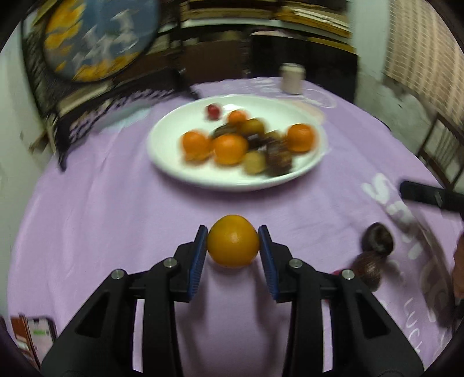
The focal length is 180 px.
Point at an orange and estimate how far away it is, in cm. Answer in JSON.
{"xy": [233, 242], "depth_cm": 10.4}
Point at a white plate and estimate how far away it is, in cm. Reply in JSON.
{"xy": [171, 136], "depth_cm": 26.3}
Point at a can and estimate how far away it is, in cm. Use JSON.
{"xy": [293, 78], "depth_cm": 41.2}
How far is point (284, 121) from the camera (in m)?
0.299
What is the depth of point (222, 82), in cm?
53.1
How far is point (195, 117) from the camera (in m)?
0.308
